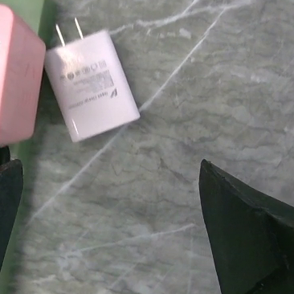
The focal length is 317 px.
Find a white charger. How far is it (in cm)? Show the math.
Position in the image: (89, 87)
Endpoints: (73, 41), (107, 130)
Size in the image = sqrt((107 - 73)**2 + (130 - 41)**2) = 95 px
Physical size ~ 5.8 cm
Distance = focal length * physical size / size in the image = 317 * 5.8 / 95 = 19.4 cm
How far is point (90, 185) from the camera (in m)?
0.222
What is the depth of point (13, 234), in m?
0.222
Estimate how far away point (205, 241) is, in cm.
22.6
